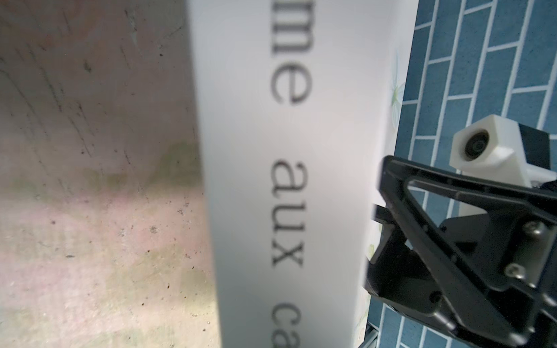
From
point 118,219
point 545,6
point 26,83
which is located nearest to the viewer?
point 26,83

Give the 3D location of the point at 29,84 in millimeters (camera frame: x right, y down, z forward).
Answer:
(-111, -37, 108)

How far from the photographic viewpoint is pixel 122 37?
5.13 inches

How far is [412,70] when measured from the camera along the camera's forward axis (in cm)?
45.9

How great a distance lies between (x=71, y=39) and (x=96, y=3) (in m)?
0.021

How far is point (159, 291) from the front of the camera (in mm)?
151

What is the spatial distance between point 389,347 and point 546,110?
48.6 cm

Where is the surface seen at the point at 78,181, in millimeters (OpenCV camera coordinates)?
(-105, 4, 120)

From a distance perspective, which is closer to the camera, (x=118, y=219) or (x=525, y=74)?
(x=118, y=219)

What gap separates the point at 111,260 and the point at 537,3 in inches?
22.91

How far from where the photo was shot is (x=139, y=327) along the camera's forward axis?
0.143 m

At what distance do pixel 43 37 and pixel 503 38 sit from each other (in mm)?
538

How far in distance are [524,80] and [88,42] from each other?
517mm

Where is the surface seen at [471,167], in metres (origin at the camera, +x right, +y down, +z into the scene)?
(0.129, -0.003, 0.151)

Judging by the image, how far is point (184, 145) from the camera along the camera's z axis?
0.156 meters

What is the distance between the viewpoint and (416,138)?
448mm

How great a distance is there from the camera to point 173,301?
15.8 cm

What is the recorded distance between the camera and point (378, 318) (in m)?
0.489

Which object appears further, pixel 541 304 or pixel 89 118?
pixel 89 118

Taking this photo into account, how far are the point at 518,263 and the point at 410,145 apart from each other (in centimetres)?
41.3

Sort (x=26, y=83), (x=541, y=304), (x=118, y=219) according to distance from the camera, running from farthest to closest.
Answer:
(x=118, y=219), (x=26, y=83), (x=541, y=304)

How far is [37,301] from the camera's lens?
110 millimetres
